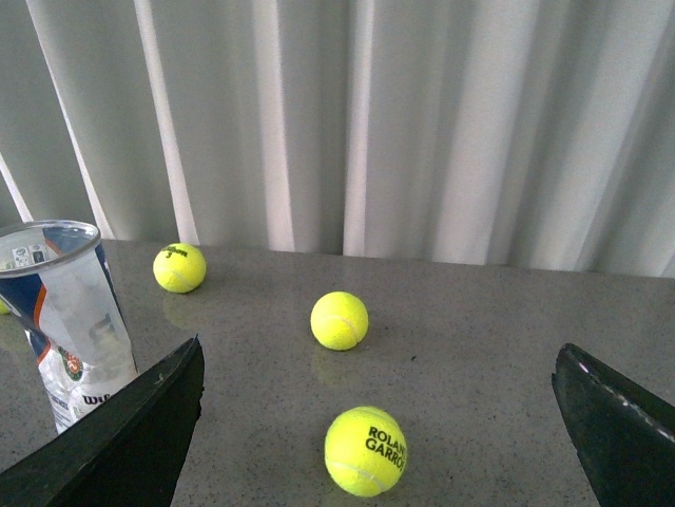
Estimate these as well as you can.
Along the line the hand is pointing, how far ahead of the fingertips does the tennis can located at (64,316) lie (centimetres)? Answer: 13.2
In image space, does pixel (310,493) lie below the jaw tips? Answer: yes
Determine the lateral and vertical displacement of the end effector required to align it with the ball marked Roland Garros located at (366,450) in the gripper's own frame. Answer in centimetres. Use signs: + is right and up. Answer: 1.3, -20.8
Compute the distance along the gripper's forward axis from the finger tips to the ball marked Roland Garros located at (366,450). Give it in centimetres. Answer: 12.1
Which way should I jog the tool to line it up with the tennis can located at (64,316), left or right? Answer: left
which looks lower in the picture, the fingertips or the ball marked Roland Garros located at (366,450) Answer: the ball marked Roland Garros located at (366,450)
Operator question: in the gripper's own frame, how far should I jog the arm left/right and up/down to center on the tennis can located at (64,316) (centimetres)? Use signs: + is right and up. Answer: -18.0, -9.3
